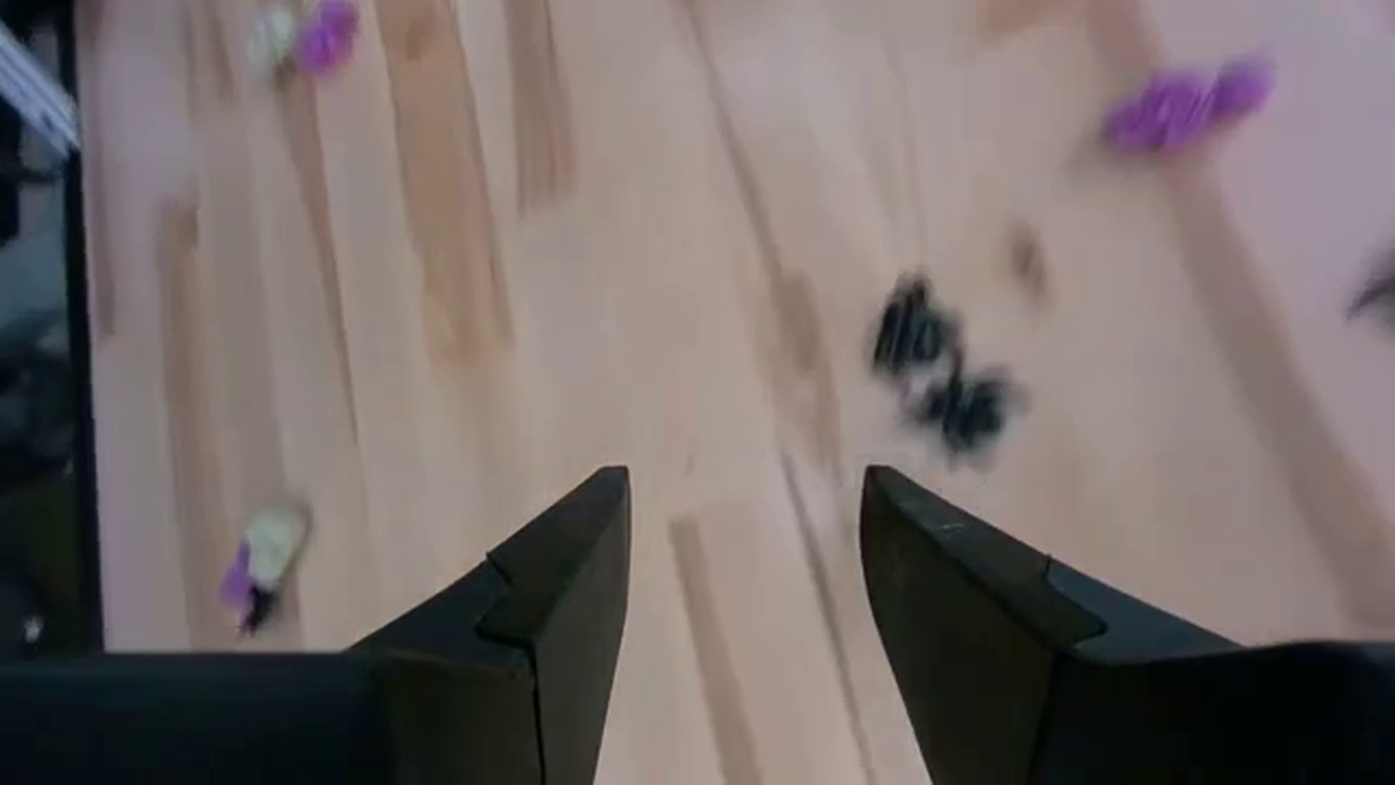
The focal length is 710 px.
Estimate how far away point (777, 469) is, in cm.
21.9
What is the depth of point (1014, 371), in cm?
19.5
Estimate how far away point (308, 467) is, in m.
0.303
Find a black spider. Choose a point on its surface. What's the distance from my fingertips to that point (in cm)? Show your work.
Where the fingertips would meet: pixel (760, 508), depth ≈ 10.9 cm
Black spider: pixel (918, 334), depth ≈ 20.4 cm
Forward = object depth - fingertip depth = 20.4 - 10.9 = 9.5 cm
Right of the fingertips ≈ 5.5 cm
Down from the fingertips ≈ -3.4 cm
Total distance = √(forward² + right² + down²) = √(9.5² + 5.5² + (-3.4)²) = 11.5 cm
